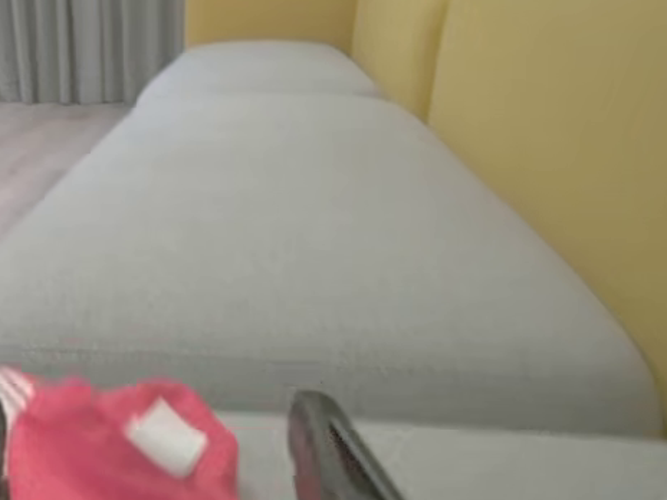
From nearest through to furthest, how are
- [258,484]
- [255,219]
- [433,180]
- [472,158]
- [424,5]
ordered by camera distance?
[258,484]
[255,219]
[433,180]
[472,158]
[424,5]

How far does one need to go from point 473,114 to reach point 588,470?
892 mm

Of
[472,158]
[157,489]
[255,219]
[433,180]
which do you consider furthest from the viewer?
[472,158]

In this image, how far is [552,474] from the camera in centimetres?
34.3

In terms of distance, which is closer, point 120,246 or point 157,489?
point 157,489

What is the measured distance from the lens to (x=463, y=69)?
1286mm

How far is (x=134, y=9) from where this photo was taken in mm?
3367

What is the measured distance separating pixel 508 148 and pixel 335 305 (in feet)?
1.781

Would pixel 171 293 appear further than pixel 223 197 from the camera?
No

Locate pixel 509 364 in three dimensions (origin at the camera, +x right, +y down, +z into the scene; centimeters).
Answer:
(11.6, 7.9, 52.0)

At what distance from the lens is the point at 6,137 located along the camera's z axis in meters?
2.688

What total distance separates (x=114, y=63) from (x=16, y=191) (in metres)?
1.639

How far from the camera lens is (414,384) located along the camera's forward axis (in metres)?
0.500

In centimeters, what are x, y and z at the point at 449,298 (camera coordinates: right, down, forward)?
(8.2, 3.7, 56.7)

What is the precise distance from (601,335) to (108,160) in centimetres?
60.7

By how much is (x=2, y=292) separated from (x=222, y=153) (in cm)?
42.5

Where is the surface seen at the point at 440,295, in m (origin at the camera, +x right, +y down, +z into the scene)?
(0.077, 0.035, 0.569)

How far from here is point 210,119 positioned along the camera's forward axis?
1115 mm

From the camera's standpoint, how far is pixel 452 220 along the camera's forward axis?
736 mm

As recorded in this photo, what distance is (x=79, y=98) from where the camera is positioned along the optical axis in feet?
11.350

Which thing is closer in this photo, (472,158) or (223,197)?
(223,197)

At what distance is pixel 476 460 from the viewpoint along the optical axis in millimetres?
346

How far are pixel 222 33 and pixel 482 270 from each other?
222.4 centimetres
